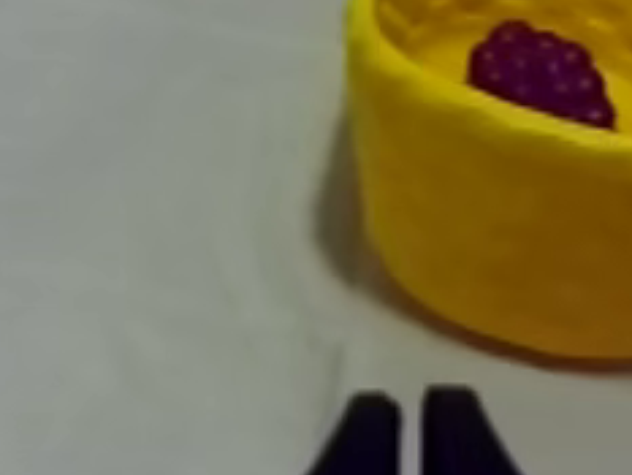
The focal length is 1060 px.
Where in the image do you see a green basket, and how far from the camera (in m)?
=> no green basket visible
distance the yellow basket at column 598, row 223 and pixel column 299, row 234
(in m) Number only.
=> 0.13
